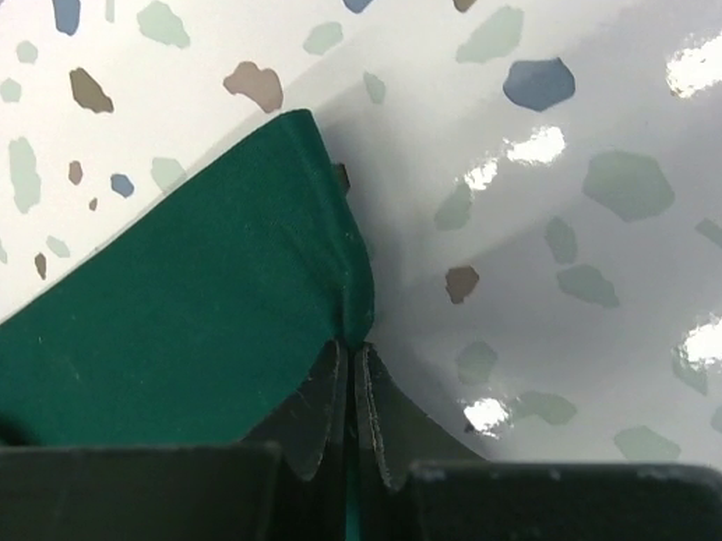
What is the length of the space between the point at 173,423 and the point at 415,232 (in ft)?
0.39

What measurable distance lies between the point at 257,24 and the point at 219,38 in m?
0.01

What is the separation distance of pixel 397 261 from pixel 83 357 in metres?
0.14

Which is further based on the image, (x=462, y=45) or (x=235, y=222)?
(x=235, y=222)

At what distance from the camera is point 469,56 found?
0.442ft

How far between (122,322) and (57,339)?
0.04 m

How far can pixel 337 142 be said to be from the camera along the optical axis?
0.15 meters

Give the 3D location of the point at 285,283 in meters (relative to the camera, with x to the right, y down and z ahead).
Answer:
(-0.023, 0.004, 0.167)

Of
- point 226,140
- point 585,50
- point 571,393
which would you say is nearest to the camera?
point 585,50

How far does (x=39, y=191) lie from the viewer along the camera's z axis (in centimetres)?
20.0

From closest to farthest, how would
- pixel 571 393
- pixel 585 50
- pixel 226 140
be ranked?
pixel 585 50
pixel 571 393
pixel 226 140

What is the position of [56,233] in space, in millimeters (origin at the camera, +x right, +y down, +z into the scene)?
(-113, -14, 203)

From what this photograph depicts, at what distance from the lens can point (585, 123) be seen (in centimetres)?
12.9

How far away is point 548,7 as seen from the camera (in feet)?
0.41

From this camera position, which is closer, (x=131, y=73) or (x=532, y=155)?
(x=532, y=155)

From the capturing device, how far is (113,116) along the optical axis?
7.06 inches

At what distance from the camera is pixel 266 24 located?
15.2 cm

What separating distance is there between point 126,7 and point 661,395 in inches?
7.37

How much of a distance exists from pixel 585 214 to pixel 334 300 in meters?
0.07

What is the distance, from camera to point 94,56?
0.18 meters

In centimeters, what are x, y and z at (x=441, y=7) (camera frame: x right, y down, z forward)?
(2.0, -6.4, 13.5)

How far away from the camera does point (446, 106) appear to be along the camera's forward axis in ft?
0.46
